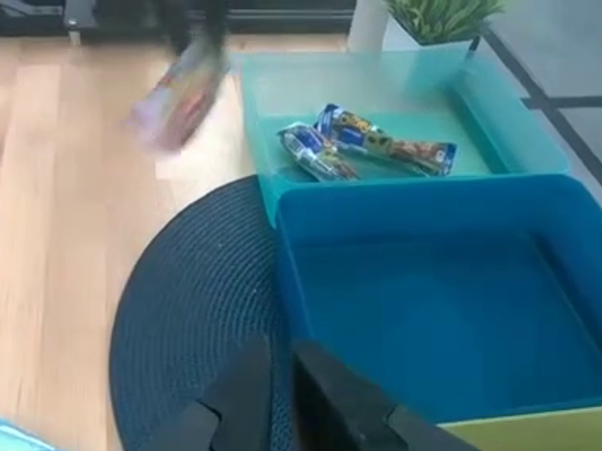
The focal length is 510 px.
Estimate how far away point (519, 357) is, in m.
0.399
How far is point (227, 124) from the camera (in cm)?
54.2
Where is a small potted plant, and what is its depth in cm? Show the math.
Position in the image: (396, 24)
Edge pixels: (351, 25), (481, 25)
Size in the image = 481 − 351 = 130 px
Physical size ≈ 15.2 cm
Depth = focal length × physical size ÷ size in the image = 510 × 15.2 ÷ 130 = 59.6 cm
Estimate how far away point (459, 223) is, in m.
0.447
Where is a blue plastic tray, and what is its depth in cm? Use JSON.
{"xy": [470, 283], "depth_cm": 43.8}
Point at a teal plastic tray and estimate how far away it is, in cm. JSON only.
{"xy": [431, 93], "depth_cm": 57.2}
